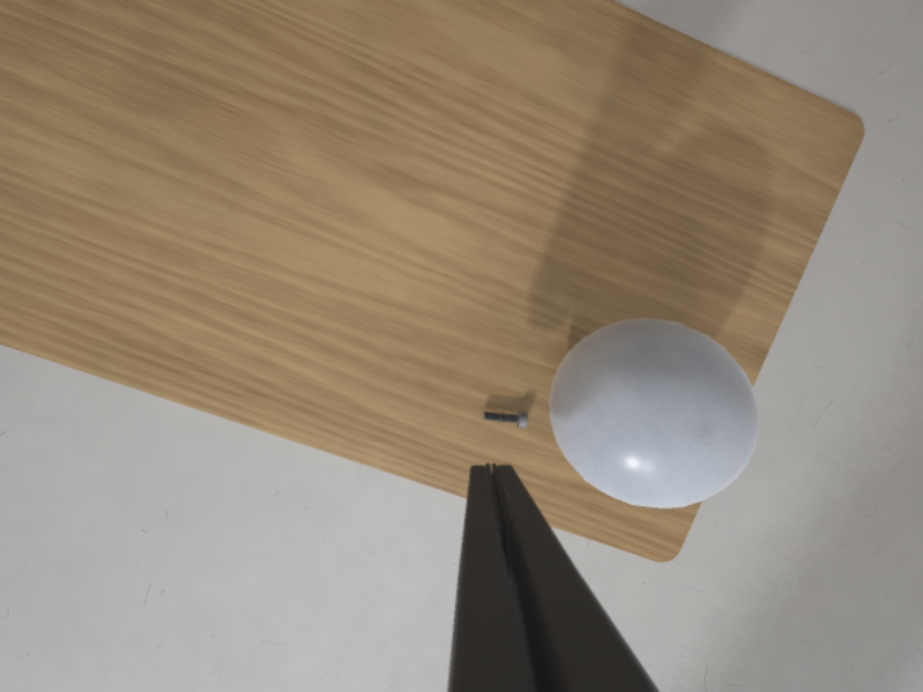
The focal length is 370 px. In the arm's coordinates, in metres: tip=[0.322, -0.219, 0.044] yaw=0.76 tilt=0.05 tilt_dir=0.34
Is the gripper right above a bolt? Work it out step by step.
Bolt: at (509, 418)
Where the gripper would land: (479, 444)
Gap right in the image ≈ 0.012 m
Gap up in the image ≈ 0.013 m
Image right, in the arm's axes = (cos(yaw), sin(yaw)) = (cos(0.76), sin(0.76)) = (0.725, 0.689)
Image up, in the arm's axes = (-sin(yaw), cos(yaw)) = (-0.689, 0.725)
Move = gap right * image right + gap up * image up = 0.012 * (0.725, 0.689) + 0.013 * (-0.689, 0.725) = (0.000, 0.018) m
New position = tip + move = (0.322, -0.219) + (0.000, 0.018) = (0.322, -0.201) m
Length of the move = sqrt(0.000^2 + 0.018^2) = 0.018 m
Lined up (within 0.02 m)? 0.018 < 0.02, so yes
